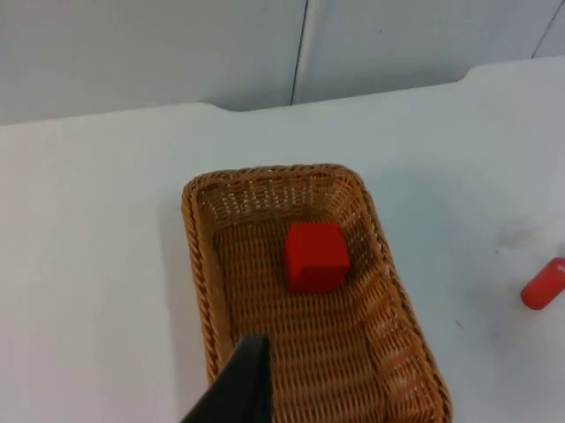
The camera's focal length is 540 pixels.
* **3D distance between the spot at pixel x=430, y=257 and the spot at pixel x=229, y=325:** 24.4 centimetres
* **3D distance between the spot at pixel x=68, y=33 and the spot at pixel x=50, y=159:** 14.0 centimetres
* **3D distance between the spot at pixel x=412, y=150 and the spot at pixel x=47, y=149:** 44.9 centimetres
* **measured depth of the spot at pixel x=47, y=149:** 62.8 centimetres
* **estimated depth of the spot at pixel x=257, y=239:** 57.5 centimetres
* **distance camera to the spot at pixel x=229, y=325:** 50.5 centimetres
